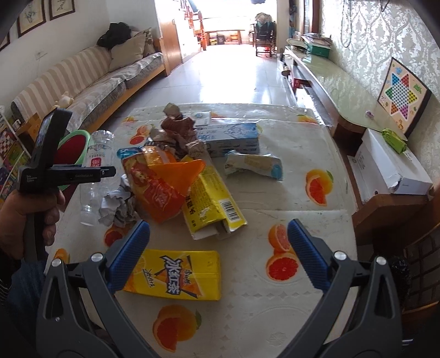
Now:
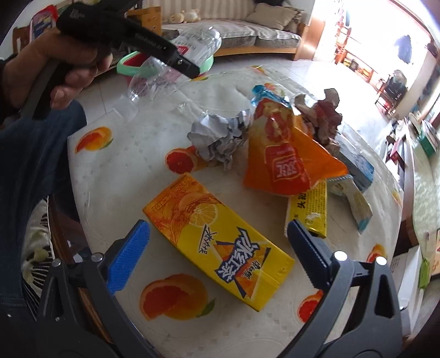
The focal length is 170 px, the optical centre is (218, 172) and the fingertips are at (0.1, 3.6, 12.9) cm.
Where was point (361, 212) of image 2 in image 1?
[264, 166]
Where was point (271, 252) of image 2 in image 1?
[191, 257]
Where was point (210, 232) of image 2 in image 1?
[147, 271]
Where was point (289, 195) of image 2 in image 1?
[178, 211]
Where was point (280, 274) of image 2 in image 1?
[210, 267]
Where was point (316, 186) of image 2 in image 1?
[194, 189]
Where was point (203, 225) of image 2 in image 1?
[141, 270]
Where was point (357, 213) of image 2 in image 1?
[261, 170]
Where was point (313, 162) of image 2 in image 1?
[174, 178]
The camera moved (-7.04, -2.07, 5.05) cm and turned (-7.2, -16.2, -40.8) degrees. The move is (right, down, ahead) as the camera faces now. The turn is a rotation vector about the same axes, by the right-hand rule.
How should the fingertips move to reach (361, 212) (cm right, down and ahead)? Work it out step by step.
In image 1: (264, 166)
Lens distortion: too large to triangulate
Depth by eye ≈ 16.9 cm
Right of the camera ≈ 20.0 cm
Down from the camera ≈ 5.5 cm
From the fingertips = (right, down, depth) - fingertips = (20.0, 5.5, 16.9) - (0.1, 3.6, 12.9) = (19.9, 1.9, 4.0) cm
Would closing now pinch that exact spot? no
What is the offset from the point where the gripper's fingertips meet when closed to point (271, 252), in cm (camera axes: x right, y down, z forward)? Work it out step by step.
In image 1: (191, 257)
Lens distortion: too large to triangulate
Depth by eye ≈ 12.3 cm
Right of the camera ≈ 4.3 cm
Down from the camera ≈ 6.5 cm
From the fingertips = (right, down, depth) - fingertips = (4.3, 6.5, 12.3) - (0.1, 3.6, 12.9) = (4.2, 2.9, -0.6) cm
Would closing now pinch that exact spot? no
